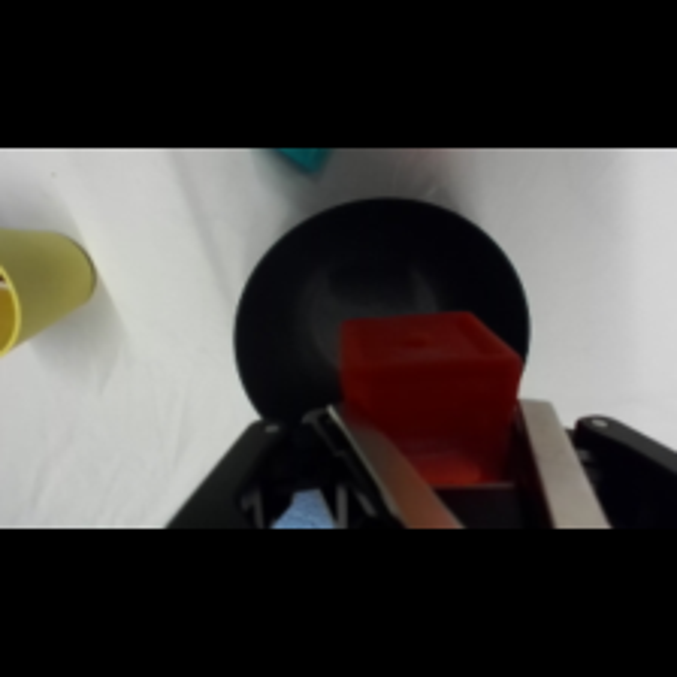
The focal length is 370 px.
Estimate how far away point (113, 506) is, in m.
0.332
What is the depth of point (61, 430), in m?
0.309
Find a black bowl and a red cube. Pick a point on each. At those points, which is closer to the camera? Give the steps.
Black bowl: pixel (376, 258), depth ≈ 25.3 cm
Red cube: pixel (445, 385), depth ≈ 10.5 cm
Depths: 10.5 < 25.3
Answer: red cube
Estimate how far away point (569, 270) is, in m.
0.255
